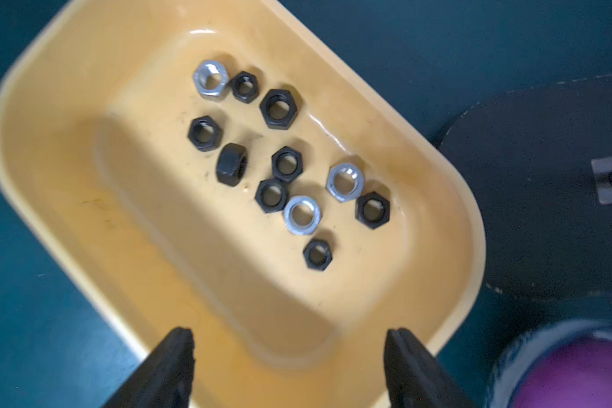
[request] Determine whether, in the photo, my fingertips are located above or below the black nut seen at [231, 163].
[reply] below
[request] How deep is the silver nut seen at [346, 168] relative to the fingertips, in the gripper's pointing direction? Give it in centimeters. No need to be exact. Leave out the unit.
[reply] 11
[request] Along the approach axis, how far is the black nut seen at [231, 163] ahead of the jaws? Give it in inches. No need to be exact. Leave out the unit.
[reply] 4
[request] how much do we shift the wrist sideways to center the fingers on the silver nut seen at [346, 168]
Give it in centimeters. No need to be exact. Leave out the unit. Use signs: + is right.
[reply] +4
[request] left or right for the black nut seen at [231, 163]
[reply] left
